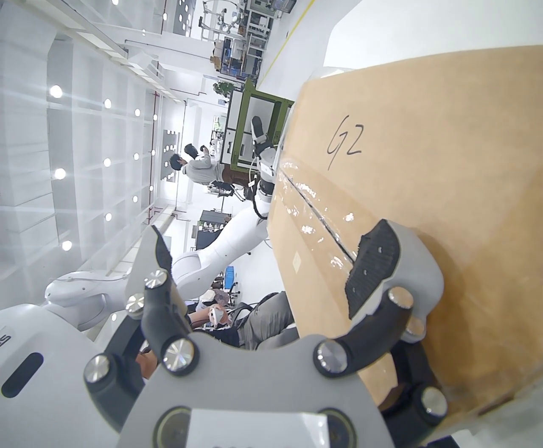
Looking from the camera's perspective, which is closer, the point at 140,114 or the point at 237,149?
the point at 237,149

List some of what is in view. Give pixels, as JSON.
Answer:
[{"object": "glossy clear tape strip", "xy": [312, 207]}]

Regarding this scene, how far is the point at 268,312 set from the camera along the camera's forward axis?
37.69 inches

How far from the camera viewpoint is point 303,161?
0.773 feet

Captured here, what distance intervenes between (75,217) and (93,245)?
917 mm

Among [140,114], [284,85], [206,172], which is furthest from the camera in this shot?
[140,114]

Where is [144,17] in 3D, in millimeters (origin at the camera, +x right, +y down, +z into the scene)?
(-2983, -5221, 4873)

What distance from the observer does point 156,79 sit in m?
5.875

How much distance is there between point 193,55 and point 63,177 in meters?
4.602

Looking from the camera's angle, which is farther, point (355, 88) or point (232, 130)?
point (232, 130)

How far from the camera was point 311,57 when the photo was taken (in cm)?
224.2

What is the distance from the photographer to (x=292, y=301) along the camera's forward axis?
0.232 metres

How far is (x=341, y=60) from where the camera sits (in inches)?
18.51

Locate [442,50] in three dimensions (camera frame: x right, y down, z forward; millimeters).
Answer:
(231, -213, 225)

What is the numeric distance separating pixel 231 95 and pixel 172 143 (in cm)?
560.6

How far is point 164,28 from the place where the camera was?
5.232 m

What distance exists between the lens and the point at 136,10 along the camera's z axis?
4570 millimetres

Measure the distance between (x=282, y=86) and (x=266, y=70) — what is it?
230.5 centimetres
